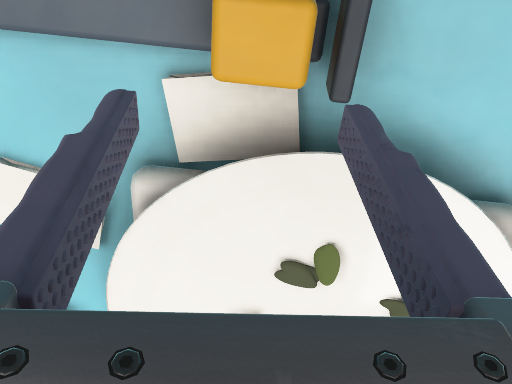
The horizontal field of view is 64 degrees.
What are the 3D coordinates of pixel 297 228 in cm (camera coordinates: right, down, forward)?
(2.8, 2.5, 28.3)

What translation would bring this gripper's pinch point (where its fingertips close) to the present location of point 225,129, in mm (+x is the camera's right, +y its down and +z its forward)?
(-14, -11, 108)

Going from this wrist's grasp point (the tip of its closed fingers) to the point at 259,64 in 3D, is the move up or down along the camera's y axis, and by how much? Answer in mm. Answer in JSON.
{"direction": "up", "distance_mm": 33}

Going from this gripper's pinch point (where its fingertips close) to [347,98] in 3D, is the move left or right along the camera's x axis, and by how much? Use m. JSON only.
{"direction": "right", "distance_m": 0.055}

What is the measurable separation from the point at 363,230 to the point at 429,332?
220mm

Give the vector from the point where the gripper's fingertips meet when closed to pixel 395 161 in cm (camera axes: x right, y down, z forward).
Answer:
(4.9, 2.1, -3.8)

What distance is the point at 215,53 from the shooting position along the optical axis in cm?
20.3

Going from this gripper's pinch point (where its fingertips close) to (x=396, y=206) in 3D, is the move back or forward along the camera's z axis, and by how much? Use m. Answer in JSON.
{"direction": "back", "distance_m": 0.054}

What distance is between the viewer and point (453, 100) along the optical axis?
10.25 inches

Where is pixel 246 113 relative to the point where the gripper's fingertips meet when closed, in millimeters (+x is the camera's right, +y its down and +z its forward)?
(0, -21, 101)

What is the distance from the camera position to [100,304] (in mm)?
389

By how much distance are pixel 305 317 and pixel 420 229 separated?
5.1 cm

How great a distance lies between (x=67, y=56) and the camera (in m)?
0.262

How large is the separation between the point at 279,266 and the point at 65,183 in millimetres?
217

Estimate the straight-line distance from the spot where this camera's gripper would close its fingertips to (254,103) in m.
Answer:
0.100

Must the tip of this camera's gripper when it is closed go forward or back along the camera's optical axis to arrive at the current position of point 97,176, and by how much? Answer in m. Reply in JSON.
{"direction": "back", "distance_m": 0.053}

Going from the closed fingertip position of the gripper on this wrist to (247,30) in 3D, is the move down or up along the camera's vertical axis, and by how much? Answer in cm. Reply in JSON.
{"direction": "up", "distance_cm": 4.6}

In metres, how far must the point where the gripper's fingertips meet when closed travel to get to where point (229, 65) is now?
0.052

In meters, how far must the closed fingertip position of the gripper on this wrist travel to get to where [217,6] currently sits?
0.063

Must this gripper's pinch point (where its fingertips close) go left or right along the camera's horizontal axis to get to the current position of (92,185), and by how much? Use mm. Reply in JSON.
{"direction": "left", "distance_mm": 37}
